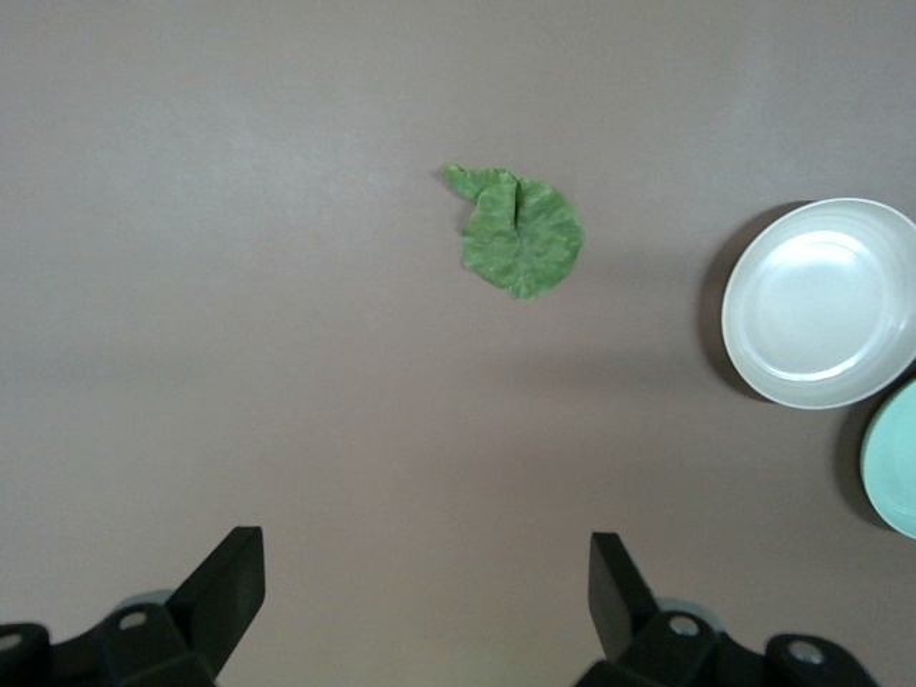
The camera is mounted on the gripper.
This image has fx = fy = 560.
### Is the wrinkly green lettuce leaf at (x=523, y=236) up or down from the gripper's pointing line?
It's up.

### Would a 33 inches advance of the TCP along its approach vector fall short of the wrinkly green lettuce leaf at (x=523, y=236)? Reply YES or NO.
NO

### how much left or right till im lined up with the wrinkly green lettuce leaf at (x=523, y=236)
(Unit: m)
Estimate: 0.066 metres right.

